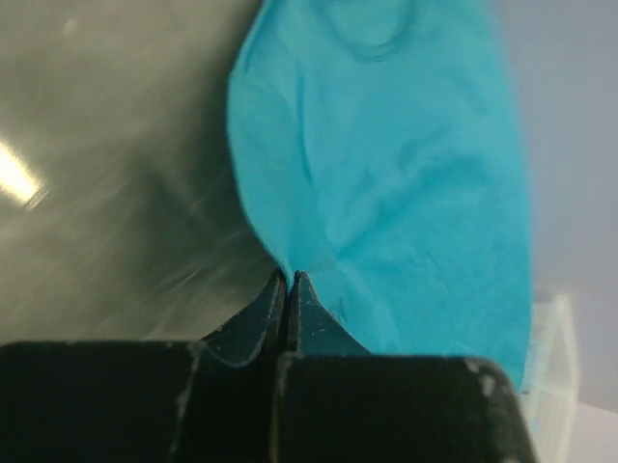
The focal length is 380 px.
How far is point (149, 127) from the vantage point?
0.264 meters

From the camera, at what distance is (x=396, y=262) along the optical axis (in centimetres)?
36.0

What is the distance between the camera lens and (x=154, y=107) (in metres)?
0.266

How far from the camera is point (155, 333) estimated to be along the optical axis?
0.264m

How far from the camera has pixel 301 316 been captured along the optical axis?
9.6 cm

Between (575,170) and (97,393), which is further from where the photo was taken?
(575,170)

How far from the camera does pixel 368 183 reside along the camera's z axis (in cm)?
34.1

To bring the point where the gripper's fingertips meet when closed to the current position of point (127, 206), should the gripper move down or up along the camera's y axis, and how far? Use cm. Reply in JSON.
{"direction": "up", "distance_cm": 3.6}

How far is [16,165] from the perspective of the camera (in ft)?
0.688

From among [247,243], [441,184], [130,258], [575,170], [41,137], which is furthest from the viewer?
[575,170]

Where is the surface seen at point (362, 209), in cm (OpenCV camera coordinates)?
(4.9, -2.2, 33.9)

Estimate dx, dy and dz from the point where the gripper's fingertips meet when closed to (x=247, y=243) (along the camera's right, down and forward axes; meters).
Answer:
(-0.045, -0.009, 0.175)

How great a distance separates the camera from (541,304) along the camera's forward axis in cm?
70.6

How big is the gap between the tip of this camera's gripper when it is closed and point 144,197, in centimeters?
16.0

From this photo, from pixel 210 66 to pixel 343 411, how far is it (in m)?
0.317

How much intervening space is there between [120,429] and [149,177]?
0.259m

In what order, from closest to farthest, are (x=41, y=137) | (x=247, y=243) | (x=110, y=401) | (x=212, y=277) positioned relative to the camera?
(x=110, y=401)
(x=41, y=137)
(x=212, y=277)
(x=247, y=243)

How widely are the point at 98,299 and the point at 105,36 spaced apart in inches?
6.69

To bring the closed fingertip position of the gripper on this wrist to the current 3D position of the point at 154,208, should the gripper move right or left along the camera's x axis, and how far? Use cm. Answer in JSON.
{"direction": "left", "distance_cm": 10.2}

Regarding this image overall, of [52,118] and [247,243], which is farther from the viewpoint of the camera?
[247,243]

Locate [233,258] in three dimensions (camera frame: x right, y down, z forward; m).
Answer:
(-0.062, 0.021, 0.314)

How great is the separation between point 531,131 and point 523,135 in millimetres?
10

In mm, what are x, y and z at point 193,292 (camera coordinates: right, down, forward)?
(-86, 44, 285)

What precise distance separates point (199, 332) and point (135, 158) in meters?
0.135

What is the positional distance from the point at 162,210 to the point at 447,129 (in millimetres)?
277

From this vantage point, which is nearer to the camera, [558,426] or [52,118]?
[52,118]

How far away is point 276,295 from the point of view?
11.3 cm
